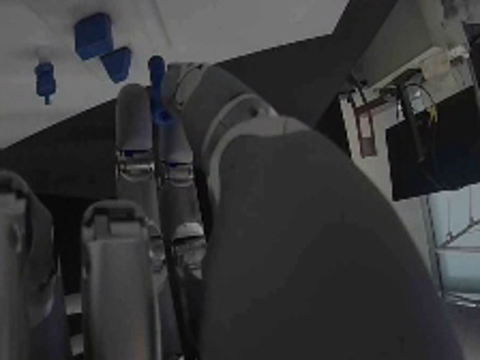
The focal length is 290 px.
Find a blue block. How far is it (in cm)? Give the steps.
Pixel: (93, 39)
Opposite edges: (94, 16), (94, 56)
Size in the image = 56 - 16 = 40 px
Real size ≈ 2.0 cm
Depth = focal length * real size / size in the image = 290 * 2.0 / 40 = 14.5 cm
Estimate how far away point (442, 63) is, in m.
1.017
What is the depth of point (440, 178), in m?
1.157
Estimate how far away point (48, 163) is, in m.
0.361
